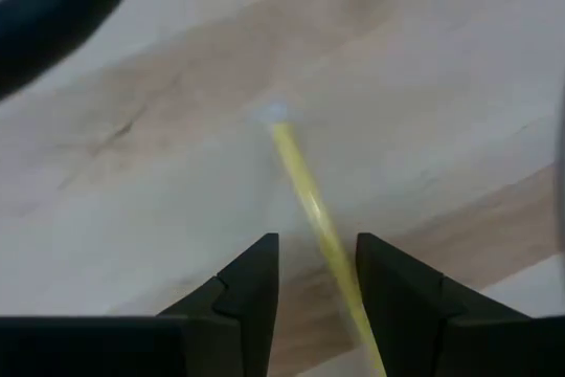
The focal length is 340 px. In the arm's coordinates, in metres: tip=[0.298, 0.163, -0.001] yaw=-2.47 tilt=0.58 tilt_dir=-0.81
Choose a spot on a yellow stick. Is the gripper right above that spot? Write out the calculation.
Yellow stick: pixel (290, 153)
Spot straight below the gripper: (319, 252)
Gap right in the picture: about -0.009 m
Gap up in the picture: about 0.033 m
Picture right, in the arm's axes = (cos(yaw), sin(yaw)) = (cos(-2.47), sin(-2.47)) = (-0.783, -0.622)
Picture up, in the arm's axes = (-sin(yaw), cos(yaw)) = (0.622, -0.783)
Move = gap right * picture right + gap up * picture up = -0.009 * (-0.783, -0.622) + 0.033 * (0.622, -0.783) = (0.028, -0.020) m
New position = tip + move = (0.298, 0.163) + (0.028, -0.020) = (0.326, 0.143) m
Length of the move = sqrt(0.028^2 + (-0.020)^2) = 0.034 m
Lined up (within 0.02 m)? 0.034 >= 0.02, so no
